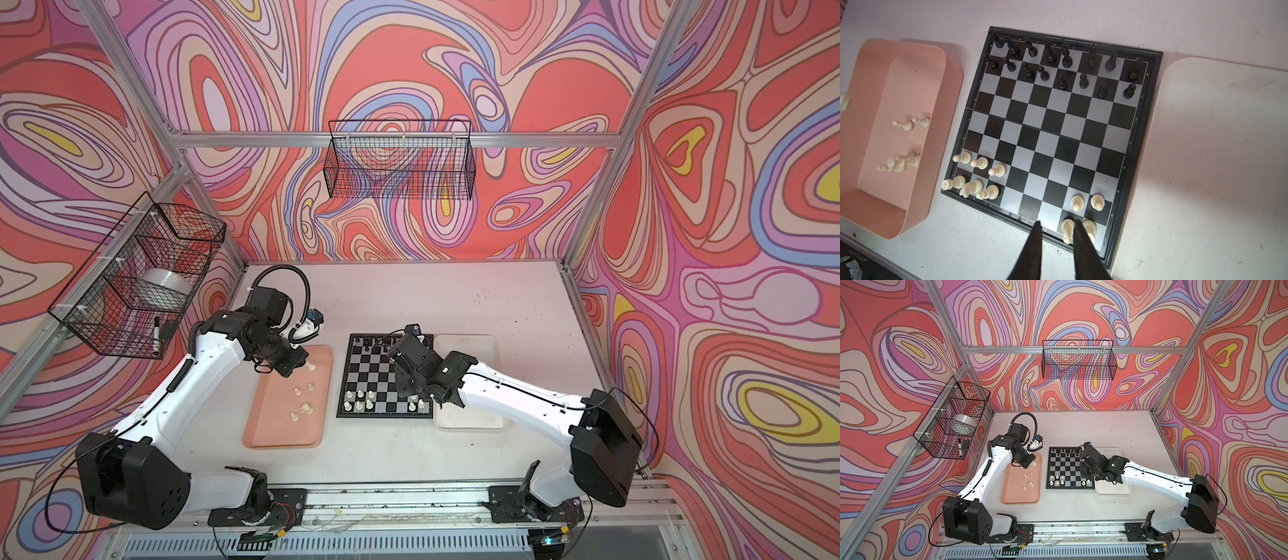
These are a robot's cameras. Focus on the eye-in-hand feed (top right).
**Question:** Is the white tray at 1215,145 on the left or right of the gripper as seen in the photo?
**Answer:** right

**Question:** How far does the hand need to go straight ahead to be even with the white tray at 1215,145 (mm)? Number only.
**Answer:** 99

